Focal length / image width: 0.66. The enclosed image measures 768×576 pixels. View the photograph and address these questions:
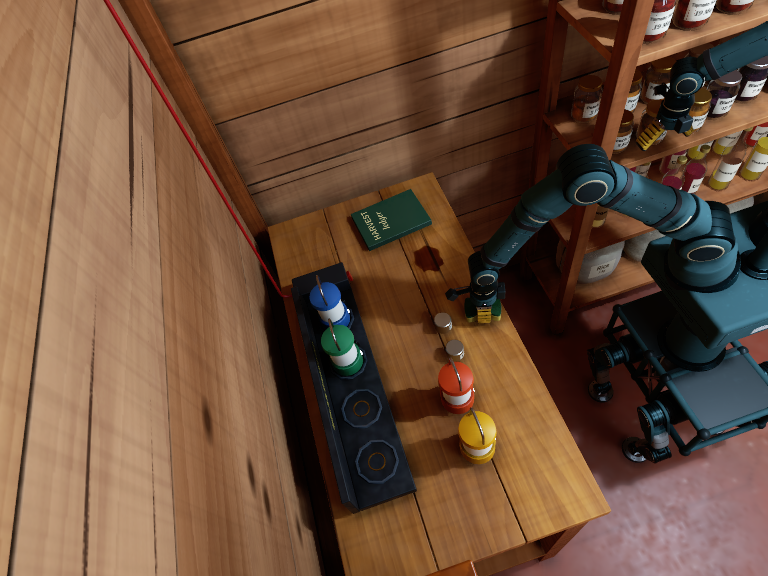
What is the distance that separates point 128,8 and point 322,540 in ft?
4.393

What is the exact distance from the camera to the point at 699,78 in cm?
119.7

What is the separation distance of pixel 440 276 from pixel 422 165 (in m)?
0.514

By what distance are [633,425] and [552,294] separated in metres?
0.603

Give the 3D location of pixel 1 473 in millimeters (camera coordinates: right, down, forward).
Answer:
(-290, 141, 390)

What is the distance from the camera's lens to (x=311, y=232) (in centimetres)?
170.4

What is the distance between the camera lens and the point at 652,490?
74.71 inches

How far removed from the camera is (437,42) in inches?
58.48

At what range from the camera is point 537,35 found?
156.3 centimetres

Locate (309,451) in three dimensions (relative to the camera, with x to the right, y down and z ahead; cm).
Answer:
(-21.9, 48.1, 151.2)

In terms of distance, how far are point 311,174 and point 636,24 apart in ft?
3.340

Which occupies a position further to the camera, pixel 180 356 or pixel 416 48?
pixel 416 48

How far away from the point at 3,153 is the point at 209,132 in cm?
96.4

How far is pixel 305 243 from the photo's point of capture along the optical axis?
1.682 meters

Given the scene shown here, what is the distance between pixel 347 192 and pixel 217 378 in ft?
3.426

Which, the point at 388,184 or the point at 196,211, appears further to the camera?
the point at 388,184

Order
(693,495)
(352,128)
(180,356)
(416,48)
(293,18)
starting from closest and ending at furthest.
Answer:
(180,356) < (293,18) < (416,48) < (352,128) < (693,495)

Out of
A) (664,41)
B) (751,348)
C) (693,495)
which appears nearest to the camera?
(664,41)

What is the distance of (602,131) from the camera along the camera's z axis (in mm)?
1369

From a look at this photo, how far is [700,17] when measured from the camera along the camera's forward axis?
3.916 ft

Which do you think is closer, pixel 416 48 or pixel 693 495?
pixel 416 48

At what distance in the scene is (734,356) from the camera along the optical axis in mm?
1630

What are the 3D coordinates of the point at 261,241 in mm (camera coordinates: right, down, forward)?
(-437, -166, 1832)
